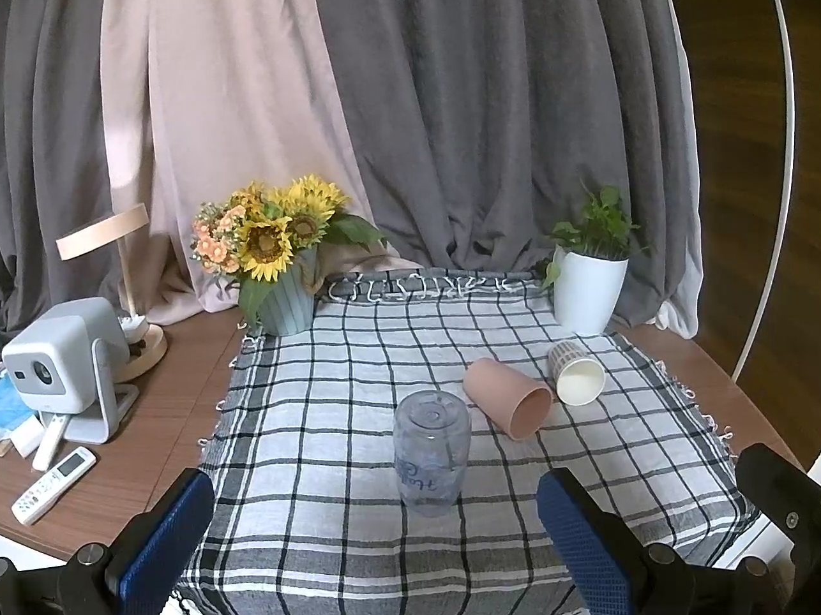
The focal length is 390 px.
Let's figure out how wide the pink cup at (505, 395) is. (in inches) Around 2.7 inches across.
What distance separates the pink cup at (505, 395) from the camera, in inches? Approximately 17.4 inches.
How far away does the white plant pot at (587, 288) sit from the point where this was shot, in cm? 59.8 centimeters or so.
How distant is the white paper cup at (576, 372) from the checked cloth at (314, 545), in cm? They're about 39.8 centimeters apart.
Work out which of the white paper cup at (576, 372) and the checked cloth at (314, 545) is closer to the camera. It looks like the checked cloth is nearer.
